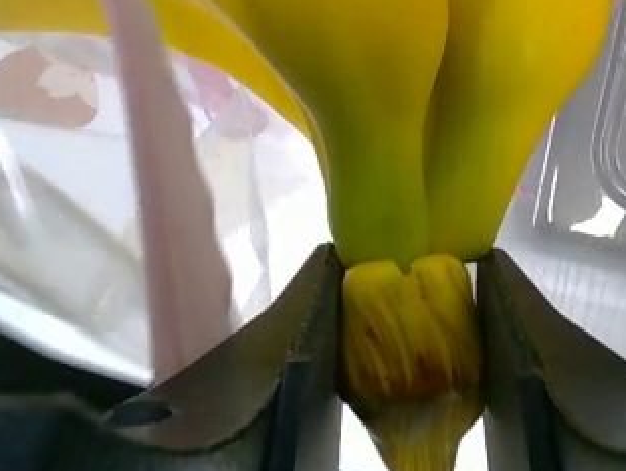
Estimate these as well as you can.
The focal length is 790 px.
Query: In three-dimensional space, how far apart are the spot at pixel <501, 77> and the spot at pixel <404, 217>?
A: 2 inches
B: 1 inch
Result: B
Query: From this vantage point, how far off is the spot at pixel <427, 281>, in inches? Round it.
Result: 5 inches.
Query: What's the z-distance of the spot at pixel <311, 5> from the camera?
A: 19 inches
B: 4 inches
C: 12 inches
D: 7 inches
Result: B
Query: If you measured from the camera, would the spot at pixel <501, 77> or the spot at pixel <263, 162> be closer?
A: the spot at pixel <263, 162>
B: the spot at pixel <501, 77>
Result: B
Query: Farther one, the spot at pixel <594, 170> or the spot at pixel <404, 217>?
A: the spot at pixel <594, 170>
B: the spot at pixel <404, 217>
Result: A
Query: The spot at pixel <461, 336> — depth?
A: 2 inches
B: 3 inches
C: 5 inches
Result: C
